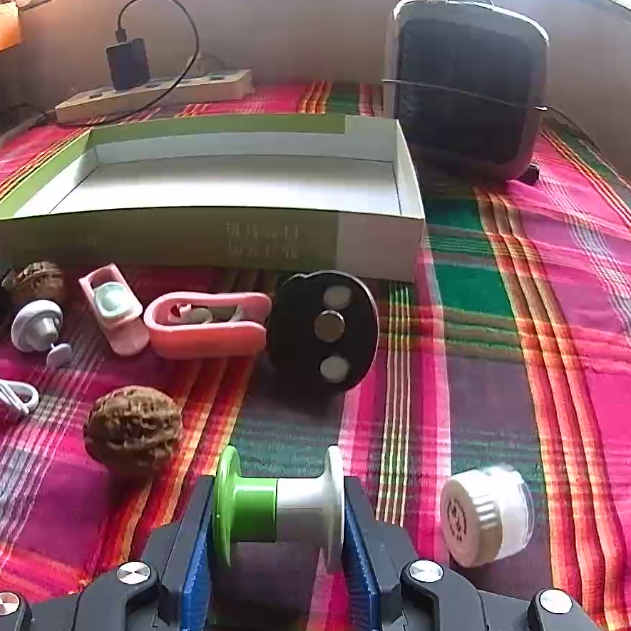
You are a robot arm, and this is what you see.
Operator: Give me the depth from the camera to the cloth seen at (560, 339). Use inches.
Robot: 6.7 in
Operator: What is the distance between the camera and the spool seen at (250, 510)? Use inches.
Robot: 3.9 in
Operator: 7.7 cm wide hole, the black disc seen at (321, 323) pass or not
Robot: yes
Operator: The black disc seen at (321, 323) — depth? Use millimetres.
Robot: 148 mm
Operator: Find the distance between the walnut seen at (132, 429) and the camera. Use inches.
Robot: 4.9 in
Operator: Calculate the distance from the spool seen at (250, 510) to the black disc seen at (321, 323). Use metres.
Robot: 0.072 m
